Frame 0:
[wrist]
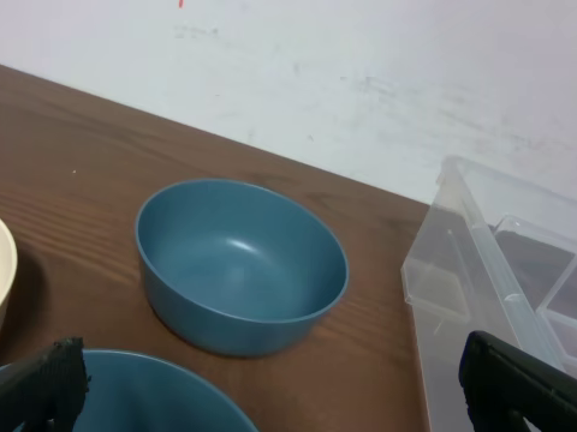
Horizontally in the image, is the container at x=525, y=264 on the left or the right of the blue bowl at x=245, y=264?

Right.

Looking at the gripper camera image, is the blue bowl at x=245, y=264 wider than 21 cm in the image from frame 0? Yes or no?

No.

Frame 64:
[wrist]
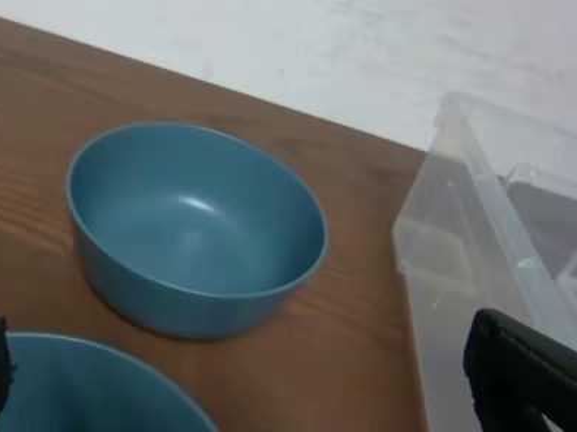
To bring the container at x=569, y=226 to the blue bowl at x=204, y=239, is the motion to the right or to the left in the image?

Left.

